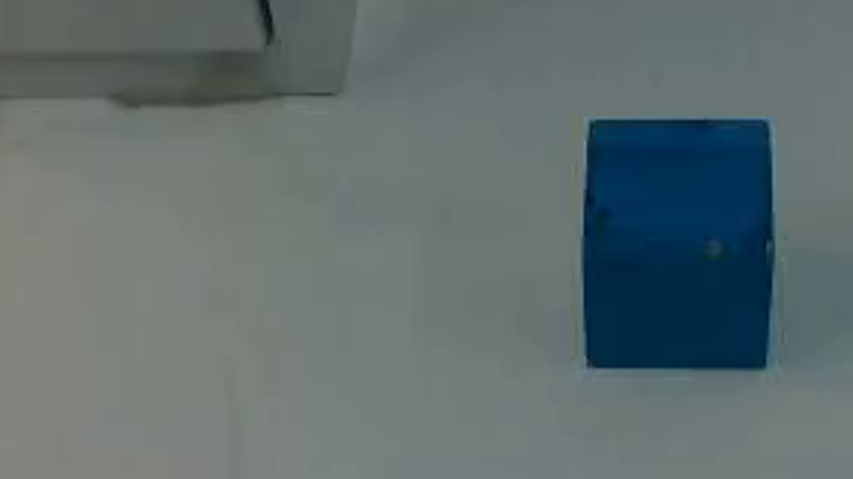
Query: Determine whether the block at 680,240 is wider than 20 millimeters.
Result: yes
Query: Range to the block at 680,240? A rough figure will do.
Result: approx. 472 millimeters
